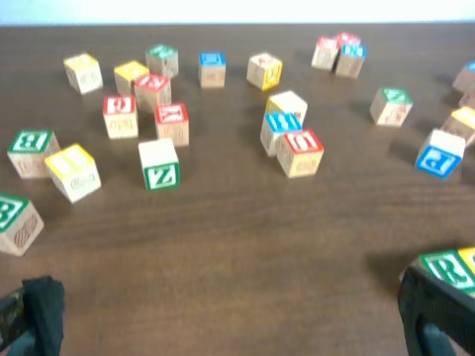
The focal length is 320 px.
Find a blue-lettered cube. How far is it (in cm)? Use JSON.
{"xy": [441, 151], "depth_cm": 30.4}
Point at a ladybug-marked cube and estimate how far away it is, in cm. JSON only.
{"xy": [6, 223], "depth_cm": 21.7}
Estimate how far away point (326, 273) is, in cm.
23.9
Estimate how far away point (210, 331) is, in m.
0.207
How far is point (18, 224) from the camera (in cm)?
22.2
